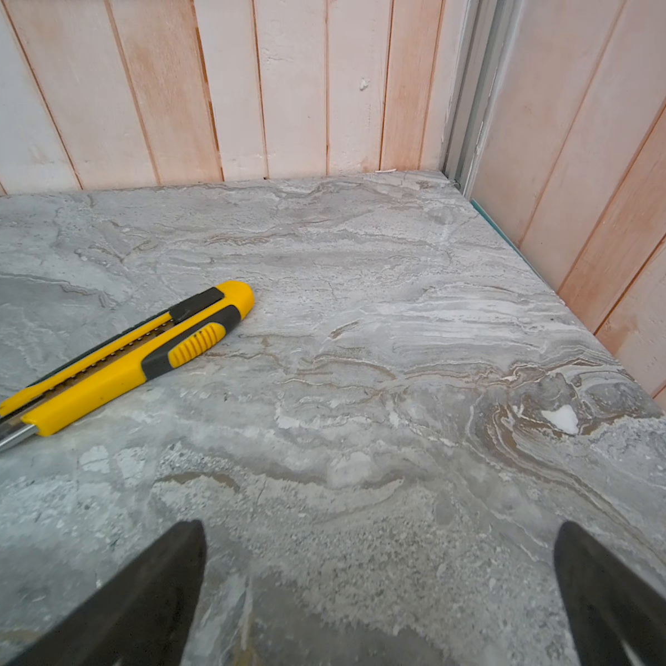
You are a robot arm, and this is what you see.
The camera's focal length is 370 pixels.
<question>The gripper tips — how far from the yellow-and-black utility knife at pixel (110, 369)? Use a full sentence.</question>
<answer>The yellow-and-black utility knife at pixel (110, 369) is located 176mm from the end effector's fingertips.</answer>
